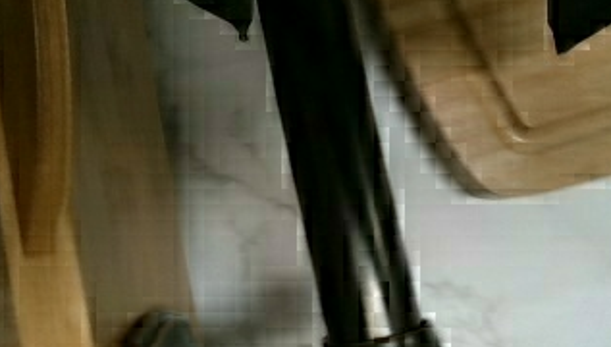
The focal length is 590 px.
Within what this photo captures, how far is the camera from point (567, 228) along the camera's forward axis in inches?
8.75

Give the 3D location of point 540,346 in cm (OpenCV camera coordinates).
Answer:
(8.4, 6.1, 21.9)

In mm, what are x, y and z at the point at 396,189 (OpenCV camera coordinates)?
(34, 6, 223)

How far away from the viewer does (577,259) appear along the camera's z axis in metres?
0.221

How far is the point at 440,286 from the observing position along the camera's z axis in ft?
0.722

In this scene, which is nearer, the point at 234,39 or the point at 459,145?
the point at 459,145

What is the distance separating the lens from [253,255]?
22.1 cm

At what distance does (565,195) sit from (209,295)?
0.136 meters

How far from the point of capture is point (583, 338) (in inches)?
8.64

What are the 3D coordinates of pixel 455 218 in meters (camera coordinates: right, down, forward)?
(0.055, 0.017, 0.222)

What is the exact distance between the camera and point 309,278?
22.0 cm

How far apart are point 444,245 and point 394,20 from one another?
3.29 inches

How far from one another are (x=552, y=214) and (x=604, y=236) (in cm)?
2.0

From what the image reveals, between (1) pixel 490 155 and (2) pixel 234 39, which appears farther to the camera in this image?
(2) pixel 234 39

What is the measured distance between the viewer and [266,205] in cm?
22.2

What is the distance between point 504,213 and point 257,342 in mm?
102

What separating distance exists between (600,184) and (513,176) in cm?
4.1

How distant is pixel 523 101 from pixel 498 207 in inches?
1.58

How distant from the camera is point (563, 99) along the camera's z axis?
209mm

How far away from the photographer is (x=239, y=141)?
22.4 centimetres
